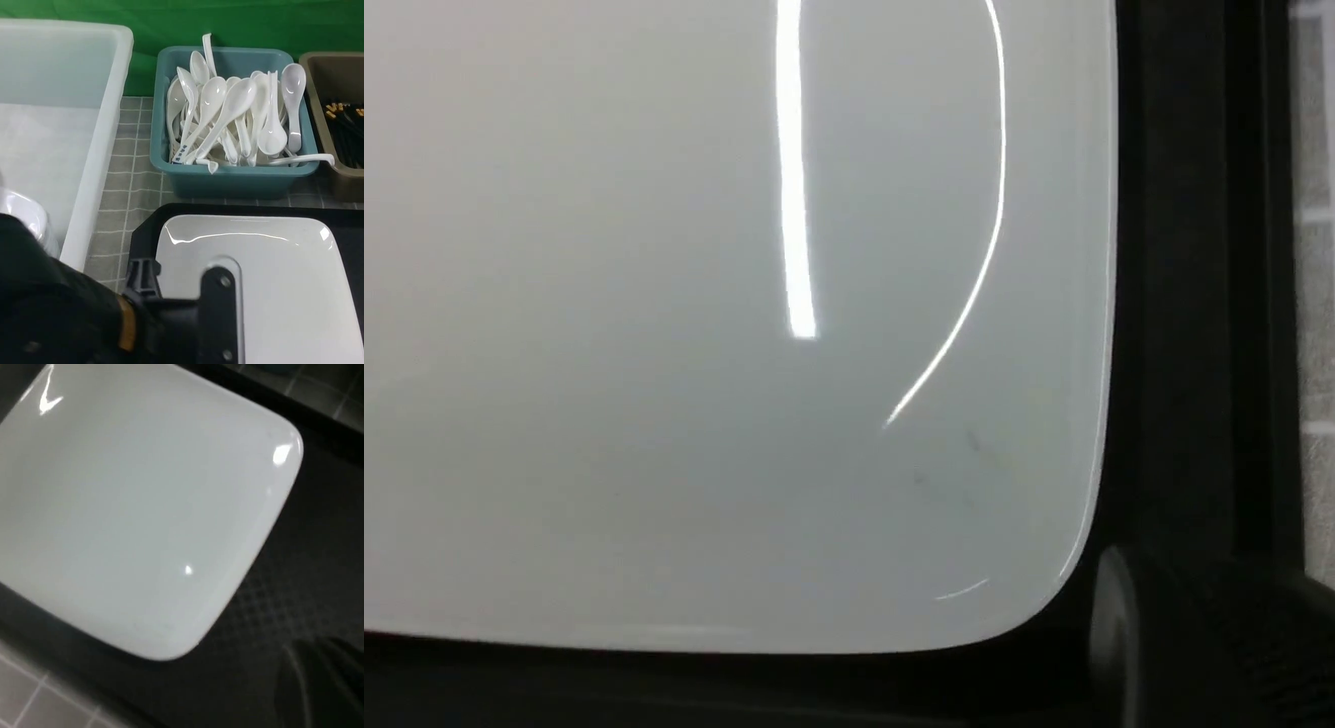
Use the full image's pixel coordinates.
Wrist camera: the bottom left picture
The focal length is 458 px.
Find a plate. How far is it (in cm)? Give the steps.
Position in the image: (116, 516)
Edges: (4, 419), (250, 565)
Span in pixels = √((250 - 4)² + (565 - 419)²) = 286 px
Physical span ≈ 24.3 cm
Distance = focal length · physical span / span in pixels = 458 · 24.3 / 286 = 38.9 cm
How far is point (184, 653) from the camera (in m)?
0.34
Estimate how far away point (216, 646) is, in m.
0.36
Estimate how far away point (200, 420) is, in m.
0.41
